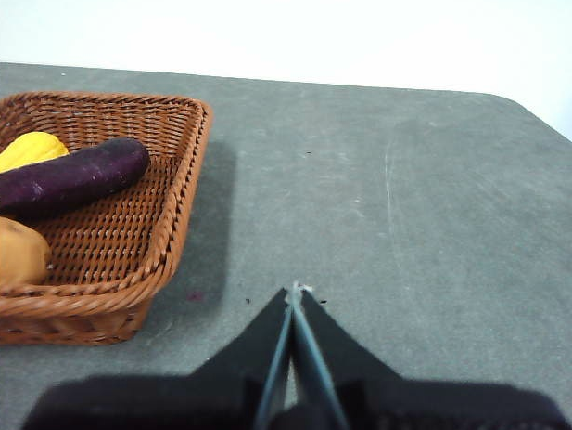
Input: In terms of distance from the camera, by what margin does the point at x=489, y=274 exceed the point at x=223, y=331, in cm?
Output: about 6.4 cm
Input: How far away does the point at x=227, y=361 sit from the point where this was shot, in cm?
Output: about 8.4 cm
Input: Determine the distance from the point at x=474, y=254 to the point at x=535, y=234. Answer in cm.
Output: about 7.8 cm
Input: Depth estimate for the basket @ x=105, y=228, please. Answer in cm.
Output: about 32.6 cm
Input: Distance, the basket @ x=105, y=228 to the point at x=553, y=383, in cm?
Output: about 32.5 cm
